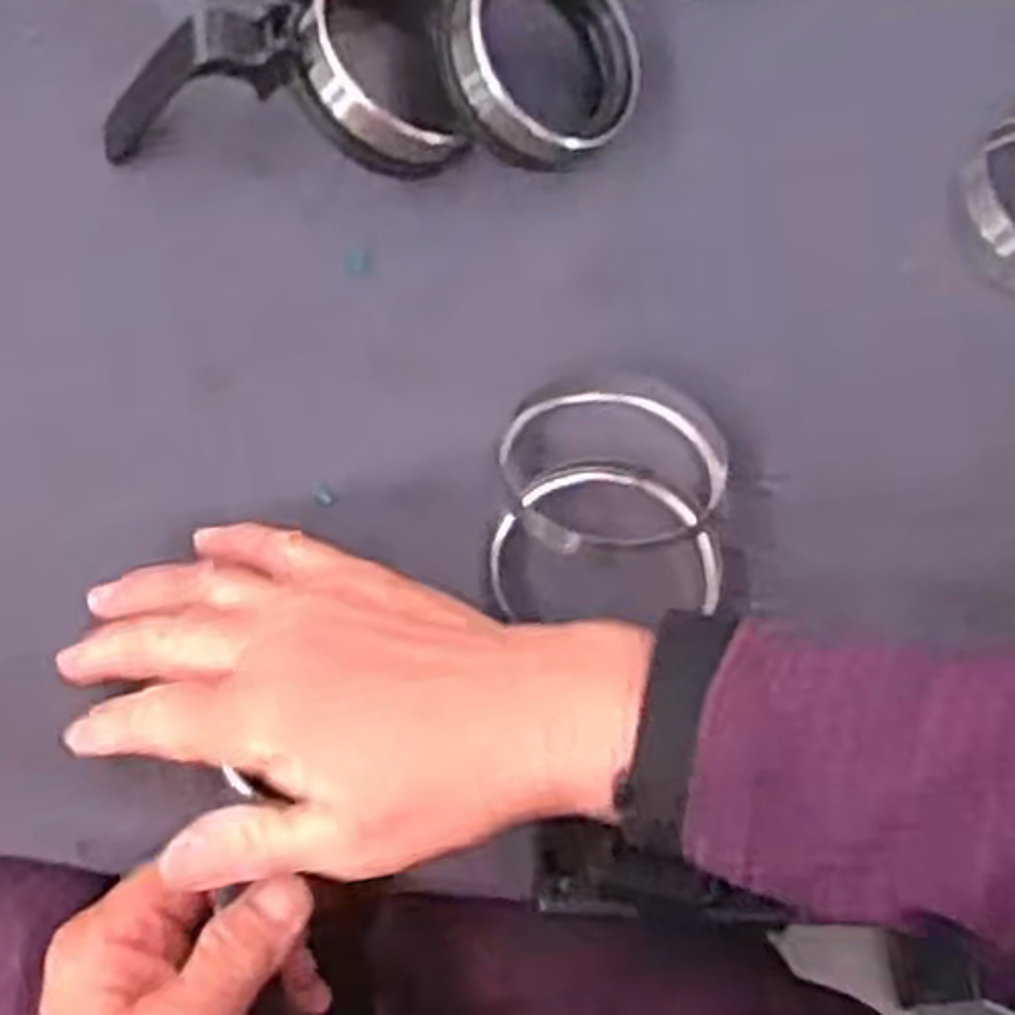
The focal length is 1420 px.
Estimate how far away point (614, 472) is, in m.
0.452
